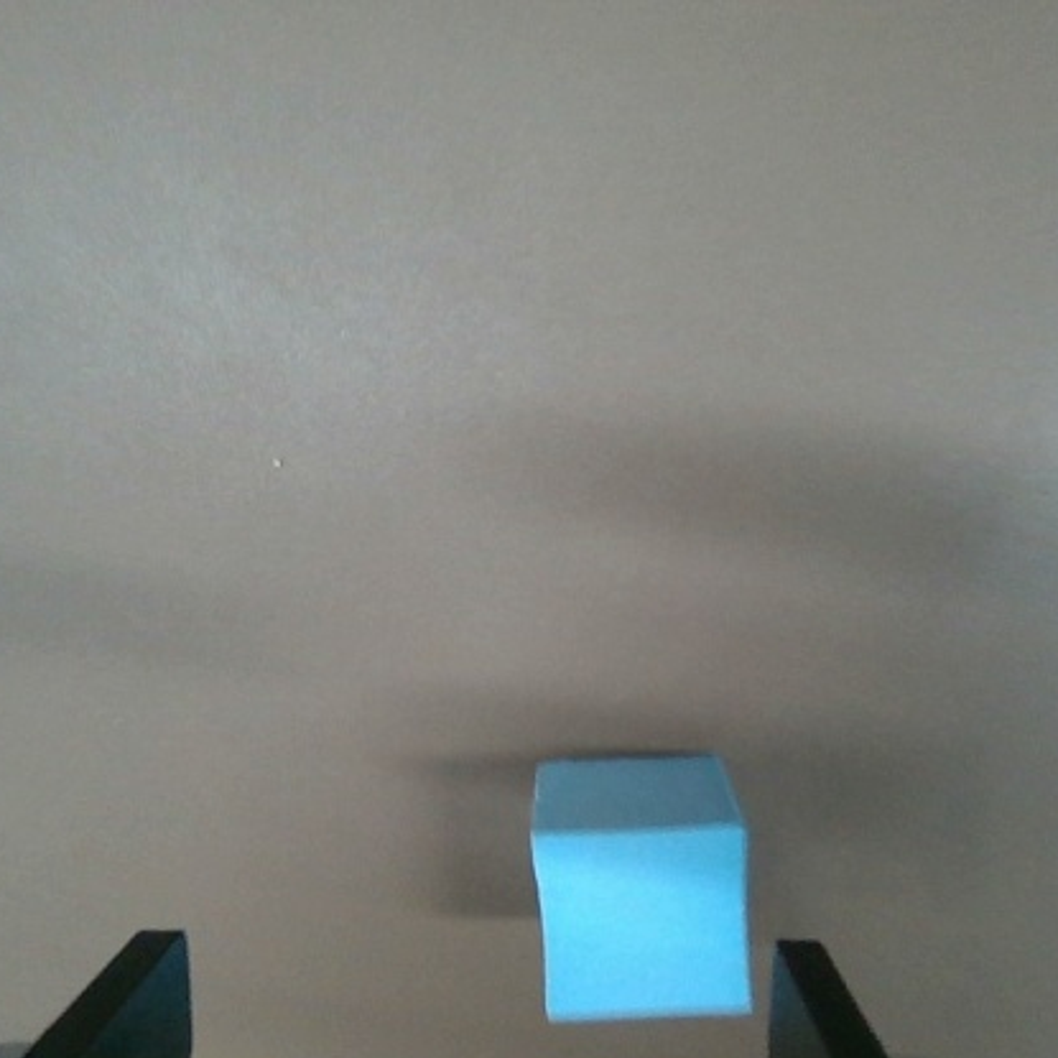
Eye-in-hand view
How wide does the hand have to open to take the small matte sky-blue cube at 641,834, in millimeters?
60 millimeters
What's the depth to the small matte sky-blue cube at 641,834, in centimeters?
28.1 centimeters
